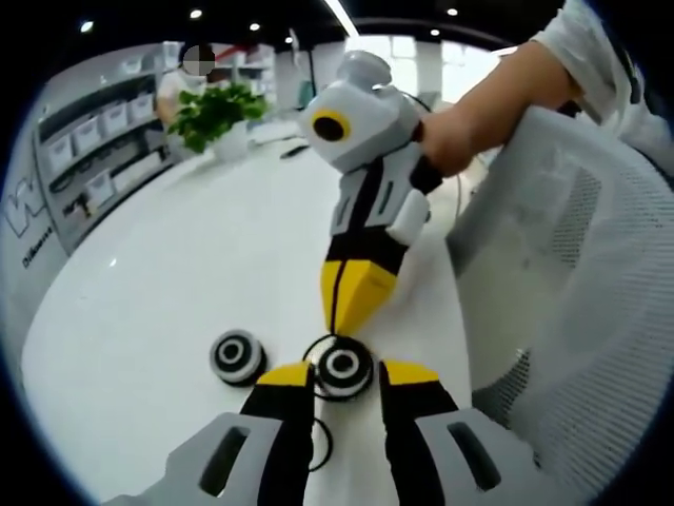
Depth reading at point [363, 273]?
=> 122 mm
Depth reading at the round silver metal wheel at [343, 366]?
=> 126 mm
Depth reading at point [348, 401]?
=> 125 mm
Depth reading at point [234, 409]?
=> 117 mm
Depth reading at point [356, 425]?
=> 112 mm
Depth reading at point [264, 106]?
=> 571 mm
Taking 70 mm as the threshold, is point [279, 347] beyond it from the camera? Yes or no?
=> yes
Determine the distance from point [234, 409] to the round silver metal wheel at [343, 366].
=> 87 mm
